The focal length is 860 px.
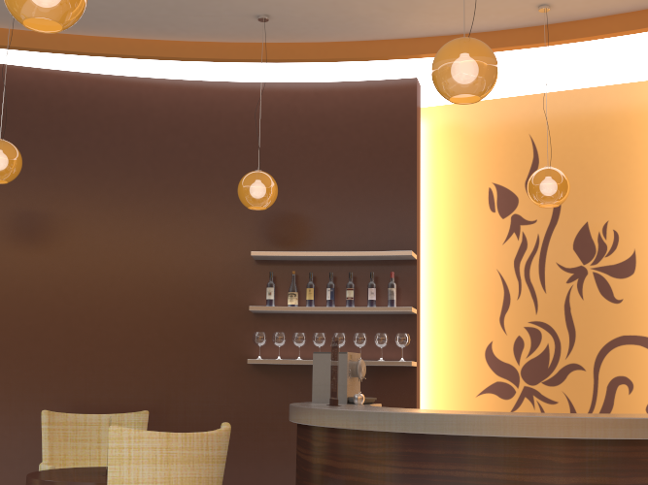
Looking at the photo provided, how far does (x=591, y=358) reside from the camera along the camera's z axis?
7080 mm

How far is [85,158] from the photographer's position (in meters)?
7.23

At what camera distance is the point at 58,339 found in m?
6.96

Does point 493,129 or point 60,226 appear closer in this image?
point 60,226

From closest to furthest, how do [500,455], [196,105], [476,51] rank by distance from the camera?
1. [476,51]
2. [500,455]
3. [196,105]

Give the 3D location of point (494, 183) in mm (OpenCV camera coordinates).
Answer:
(1517, -524, 7662)

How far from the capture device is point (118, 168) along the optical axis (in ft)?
23.8

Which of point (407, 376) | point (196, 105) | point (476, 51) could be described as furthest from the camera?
point (196, 105)

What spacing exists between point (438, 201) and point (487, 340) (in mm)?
1346

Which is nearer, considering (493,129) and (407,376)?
(407,376)

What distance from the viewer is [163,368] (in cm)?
706

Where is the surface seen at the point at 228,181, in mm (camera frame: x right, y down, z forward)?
(-809, -516, 7339)

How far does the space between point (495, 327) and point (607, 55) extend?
245 centimetres

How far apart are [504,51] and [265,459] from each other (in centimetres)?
380

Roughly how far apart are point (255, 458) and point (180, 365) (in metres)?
0.97

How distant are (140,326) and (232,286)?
82 centimetres

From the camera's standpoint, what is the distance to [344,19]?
6634 millimetres

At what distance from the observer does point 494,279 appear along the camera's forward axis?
24.7 feet

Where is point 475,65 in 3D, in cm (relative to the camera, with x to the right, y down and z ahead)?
(66, -77, 372)

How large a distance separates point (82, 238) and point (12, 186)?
693mm

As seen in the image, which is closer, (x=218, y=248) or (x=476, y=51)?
(x=476, y=51)

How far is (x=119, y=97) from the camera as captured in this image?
736 centimetres

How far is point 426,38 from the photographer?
6922 mm
